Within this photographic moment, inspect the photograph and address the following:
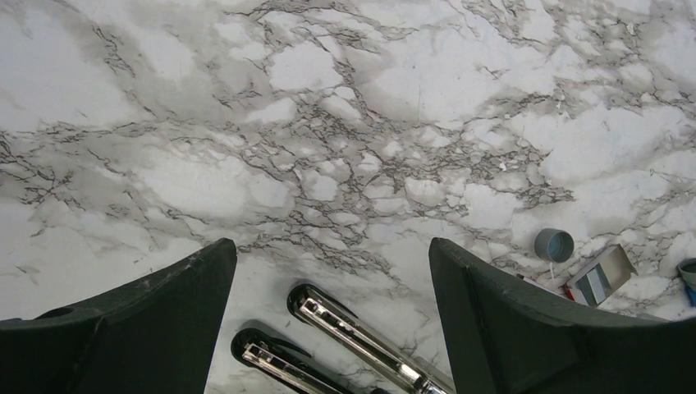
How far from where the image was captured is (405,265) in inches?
12.53

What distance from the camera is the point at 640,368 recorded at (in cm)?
4.9

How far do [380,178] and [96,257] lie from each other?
0.227 meters

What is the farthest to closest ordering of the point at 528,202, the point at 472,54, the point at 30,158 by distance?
the point at 528,202 → the point at 472,54 → the point at 30,158

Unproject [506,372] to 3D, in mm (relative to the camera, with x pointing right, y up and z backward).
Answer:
(36, -39, -81)

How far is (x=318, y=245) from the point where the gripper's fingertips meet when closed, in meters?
0.152

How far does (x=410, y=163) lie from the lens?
0.313m

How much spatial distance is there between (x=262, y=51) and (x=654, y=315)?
19.31 inches

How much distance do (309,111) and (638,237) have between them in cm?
37.4

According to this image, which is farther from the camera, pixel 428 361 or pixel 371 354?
pixel 428 361

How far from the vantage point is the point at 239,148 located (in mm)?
279

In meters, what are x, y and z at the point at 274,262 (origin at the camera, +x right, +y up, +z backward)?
(-0.063, -0.050, -0.291)

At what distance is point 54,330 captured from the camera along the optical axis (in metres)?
0.056

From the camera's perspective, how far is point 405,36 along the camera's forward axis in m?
0.305

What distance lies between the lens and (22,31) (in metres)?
0.241

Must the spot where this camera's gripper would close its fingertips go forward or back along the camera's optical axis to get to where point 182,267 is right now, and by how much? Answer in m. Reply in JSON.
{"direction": "back", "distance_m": 0.043}

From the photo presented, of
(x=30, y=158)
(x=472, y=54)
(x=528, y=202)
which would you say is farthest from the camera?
(x=528, y=202)

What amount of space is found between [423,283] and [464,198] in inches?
3.43

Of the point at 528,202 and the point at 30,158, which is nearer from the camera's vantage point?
the point at 30,158

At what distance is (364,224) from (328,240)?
0.110 feet

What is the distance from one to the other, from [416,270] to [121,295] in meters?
0.264

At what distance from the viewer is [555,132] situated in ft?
1.138

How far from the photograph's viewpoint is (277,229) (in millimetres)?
290

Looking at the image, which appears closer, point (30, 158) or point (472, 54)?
point (30, 158)

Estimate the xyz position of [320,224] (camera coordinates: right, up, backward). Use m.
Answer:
(-0.026, -0.019, -0.298)

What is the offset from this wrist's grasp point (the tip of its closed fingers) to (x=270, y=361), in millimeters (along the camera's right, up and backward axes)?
(-54, -102, -118)

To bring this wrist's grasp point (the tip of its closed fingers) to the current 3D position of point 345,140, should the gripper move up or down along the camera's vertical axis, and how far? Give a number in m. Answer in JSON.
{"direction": "up", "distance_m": 0.069}
